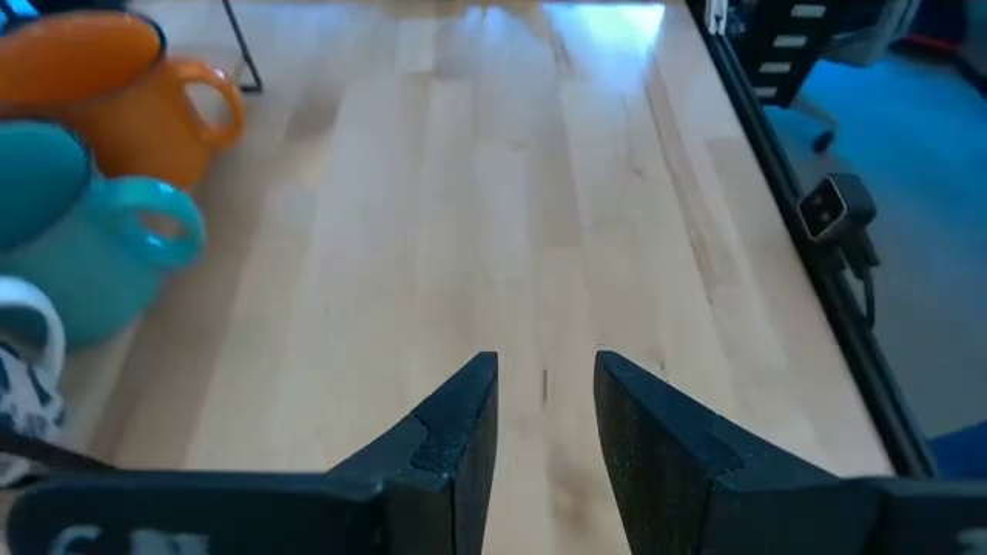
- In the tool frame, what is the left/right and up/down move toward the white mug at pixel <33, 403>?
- That's 25.5 cm to the left and 9.3 cm down.
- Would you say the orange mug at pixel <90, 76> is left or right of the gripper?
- Should be left.
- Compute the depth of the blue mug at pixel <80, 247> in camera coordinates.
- I'd say 28.4 cm.
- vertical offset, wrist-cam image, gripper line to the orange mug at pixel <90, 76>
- 7.4 cm up in the wrist view.
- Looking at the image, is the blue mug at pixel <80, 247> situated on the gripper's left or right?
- Looks like left.
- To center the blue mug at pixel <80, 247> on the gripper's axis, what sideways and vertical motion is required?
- The sideways and vertical offset from the gripper's axis to the blue mug at pixel <80, 247> is 25.1 cm to the left and 2.2 cm down.
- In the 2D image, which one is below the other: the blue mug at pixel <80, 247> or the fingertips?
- In the 2D image, the fingertips are below the blue mug at pixel <80, 247>.
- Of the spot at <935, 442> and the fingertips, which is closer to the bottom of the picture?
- The spot at <935, 442> is closer to the bottom edge than the fingertips.
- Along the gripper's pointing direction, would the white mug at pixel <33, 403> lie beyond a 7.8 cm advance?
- Yes
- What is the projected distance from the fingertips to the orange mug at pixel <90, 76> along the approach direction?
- 29.0 cm.
